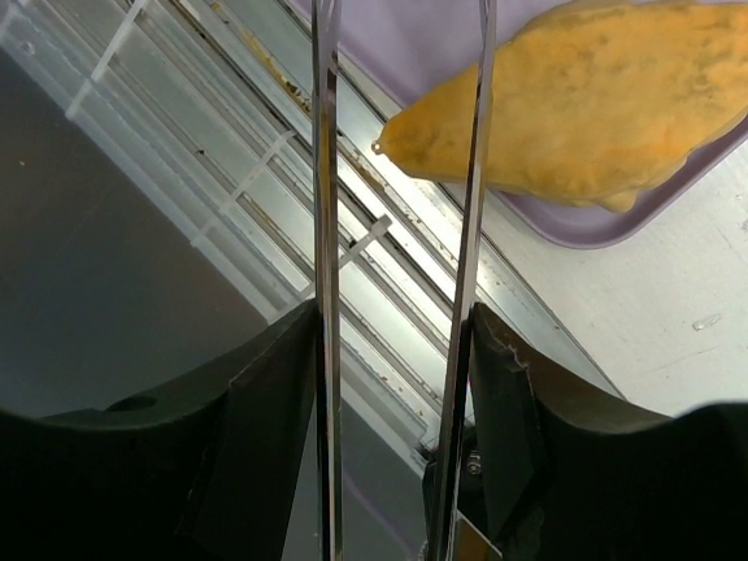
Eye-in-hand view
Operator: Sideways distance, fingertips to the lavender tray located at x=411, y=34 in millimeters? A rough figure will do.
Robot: right 3mm
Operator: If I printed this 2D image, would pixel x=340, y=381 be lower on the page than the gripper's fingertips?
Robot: yes
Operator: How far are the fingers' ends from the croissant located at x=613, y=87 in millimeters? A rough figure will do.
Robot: 115mm
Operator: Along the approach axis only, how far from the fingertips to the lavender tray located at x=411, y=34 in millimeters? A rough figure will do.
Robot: 147mm
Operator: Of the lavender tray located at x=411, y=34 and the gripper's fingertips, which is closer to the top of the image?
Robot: the lavender tray located at x=411, y=34
